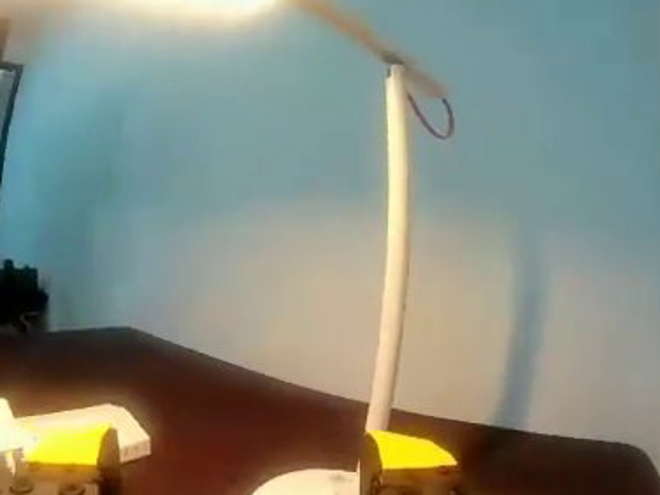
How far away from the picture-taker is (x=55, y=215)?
47.14 inches

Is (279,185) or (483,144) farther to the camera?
(279,185)

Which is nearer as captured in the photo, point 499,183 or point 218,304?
point 499,183

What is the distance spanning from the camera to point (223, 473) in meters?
0.316

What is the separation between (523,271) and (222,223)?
592mm

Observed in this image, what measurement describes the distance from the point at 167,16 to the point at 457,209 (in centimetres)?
102.6

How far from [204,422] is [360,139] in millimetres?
517

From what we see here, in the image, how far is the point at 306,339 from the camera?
66.0 centimetres

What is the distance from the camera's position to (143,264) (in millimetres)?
889

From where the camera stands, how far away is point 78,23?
130.3 centimetres

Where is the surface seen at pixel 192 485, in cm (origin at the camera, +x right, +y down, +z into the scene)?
(-11.9, 22.8, 28.2)

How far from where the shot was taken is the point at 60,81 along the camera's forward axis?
131.5cm

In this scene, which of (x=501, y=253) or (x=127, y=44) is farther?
(x=127, y=44)

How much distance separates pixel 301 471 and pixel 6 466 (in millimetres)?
272

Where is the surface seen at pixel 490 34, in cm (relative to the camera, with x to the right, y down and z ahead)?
(30.5, -36.6, 53.2)

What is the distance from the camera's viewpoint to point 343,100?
65.7 cm

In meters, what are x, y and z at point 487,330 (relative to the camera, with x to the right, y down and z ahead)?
(0.236, 0.115, 0.502)

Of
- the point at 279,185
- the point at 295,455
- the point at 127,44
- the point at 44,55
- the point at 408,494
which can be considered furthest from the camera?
the point at 44,55

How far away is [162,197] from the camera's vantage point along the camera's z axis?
2.844 feet

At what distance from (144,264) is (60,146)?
865 millimetres

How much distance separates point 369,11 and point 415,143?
304 millimetres

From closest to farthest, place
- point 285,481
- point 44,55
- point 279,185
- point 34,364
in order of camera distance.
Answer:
point 285,481, point 34,364, point 279,185, point 44,55

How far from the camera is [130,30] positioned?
3.356 feet
